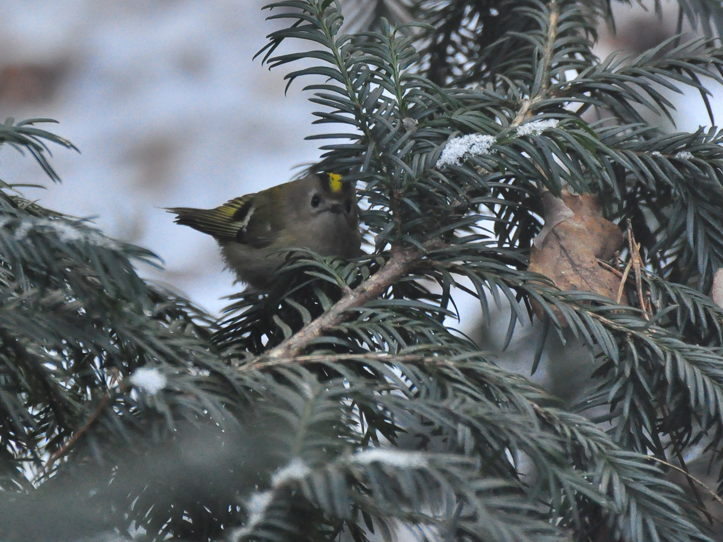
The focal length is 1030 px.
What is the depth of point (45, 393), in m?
0.407
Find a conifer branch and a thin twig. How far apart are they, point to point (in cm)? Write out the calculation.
Conifer branch: at (353, 300), depth ≈ 46.6 cm
Thin twig: at (346, 358), depth ≈ 41.7 cm
Offset across the image ≈ 2.3 cm
Depth offset = 46.6 - 41.7 = 4.9 cm
Straight-line distance = sqrt(offset across the image^2 + depth offset^2) = sqrt(2.3^2 + 4.9^2) = 5.4 cm
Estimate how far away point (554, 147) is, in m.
0.467
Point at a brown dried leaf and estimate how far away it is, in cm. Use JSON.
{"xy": [576, 245], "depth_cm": 50.8}
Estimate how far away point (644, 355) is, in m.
0.459
